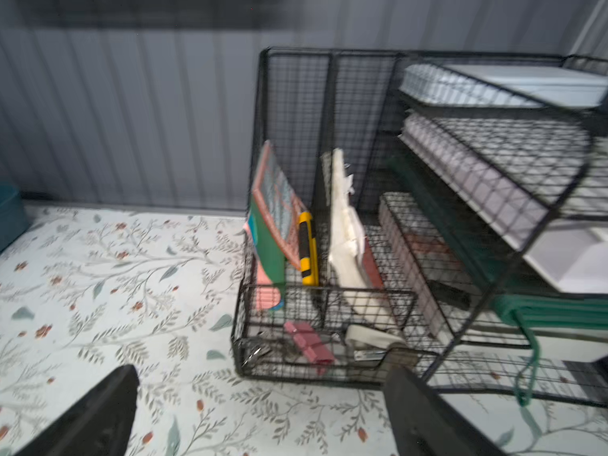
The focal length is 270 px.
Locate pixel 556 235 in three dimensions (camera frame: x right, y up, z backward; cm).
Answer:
(17.5, -0.4, -21.9)

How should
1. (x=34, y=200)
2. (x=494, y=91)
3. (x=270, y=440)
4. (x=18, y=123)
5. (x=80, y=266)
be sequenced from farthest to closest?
(x=34, y=200), (x=18, y=123), (x=80, y=266), (x=494, y=91), (x=270, y=440)

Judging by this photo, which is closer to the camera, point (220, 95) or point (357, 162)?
point (220, 95)

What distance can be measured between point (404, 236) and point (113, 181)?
0.51 metres

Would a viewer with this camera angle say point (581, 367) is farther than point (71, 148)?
No

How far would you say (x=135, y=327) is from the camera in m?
0.31

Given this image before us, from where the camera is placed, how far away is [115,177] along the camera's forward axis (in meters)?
0.47

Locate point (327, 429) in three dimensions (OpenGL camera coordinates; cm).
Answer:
(2.0, -17.9, -26.4)

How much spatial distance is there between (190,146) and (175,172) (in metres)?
0.06

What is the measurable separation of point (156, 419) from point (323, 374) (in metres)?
0.17

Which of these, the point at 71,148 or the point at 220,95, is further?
the point at 71,148

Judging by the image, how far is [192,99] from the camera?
0.40m

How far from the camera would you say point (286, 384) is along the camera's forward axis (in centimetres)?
28.8

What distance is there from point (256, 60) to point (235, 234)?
0.835 feet

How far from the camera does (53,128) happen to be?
0.41 metres

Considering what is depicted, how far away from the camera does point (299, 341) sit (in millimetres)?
286

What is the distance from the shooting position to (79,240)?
407 millimetres

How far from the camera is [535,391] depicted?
32.1 centimetres

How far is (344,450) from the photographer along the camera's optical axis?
254mm

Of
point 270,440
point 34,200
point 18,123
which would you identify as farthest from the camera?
point 34,200

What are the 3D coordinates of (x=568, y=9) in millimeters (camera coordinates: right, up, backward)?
(316, 249, -378)

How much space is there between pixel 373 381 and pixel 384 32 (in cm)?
40.0

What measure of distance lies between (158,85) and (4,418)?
1.371ft
